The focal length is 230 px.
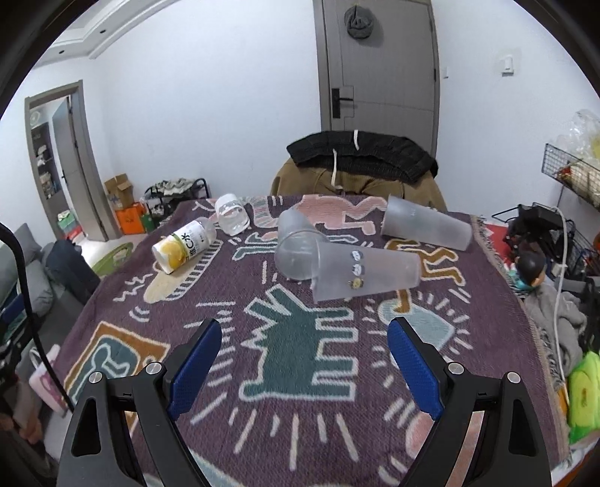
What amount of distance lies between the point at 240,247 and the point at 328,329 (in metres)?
0.257

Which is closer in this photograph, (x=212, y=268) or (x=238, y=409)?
(x=238, y=409)

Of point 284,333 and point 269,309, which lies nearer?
point 284,333

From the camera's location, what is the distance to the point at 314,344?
27.1 cm

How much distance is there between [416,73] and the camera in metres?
1.120

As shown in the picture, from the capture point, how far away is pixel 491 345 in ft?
0.732

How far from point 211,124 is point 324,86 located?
37.07 inches

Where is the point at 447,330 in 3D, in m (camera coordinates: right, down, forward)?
(0.197, 0.101, 0.262)

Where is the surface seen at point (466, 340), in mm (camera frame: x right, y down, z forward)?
(221, 113, 242)

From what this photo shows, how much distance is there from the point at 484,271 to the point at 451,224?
11.5 centimetres

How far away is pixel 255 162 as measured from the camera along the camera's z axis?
68.67 inches

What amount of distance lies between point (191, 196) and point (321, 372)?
1.960 m

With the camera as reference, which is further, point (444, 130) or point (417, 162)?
point (444, 130)

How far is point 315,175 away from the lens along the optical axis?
72.4 cm

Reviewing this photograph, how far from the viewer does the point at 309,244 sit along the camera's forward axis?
0.331m

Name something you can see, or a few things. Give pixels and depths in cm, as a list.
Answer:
- patterned counter (300, 375): 23.9 cm

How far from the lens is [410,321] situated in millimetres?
284

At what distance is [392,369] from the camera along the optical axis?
233mm
